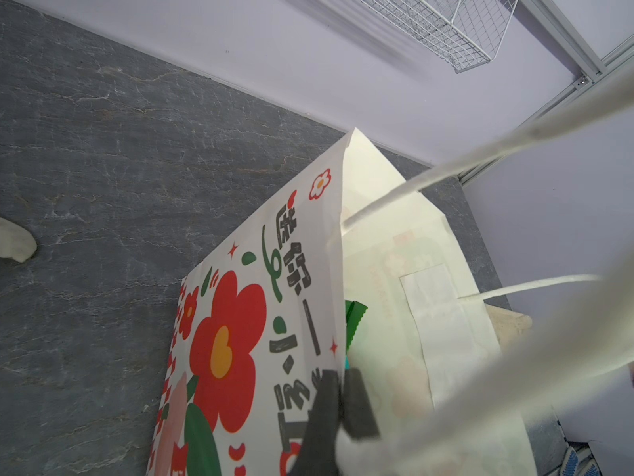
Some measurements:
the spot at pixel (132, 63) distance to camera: 46 centimetres
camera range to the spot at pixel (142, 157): 40 centimetres
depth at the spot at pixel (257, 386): 13 centimetres
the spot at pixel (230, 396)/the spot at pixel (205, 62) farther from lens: The spot at pixel (205, 62)
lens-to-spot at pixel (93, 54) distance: 43 centimetres
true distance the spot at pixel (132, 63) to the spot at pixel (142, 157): 18 centimetres
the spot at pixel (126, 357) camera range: 29 centimetres
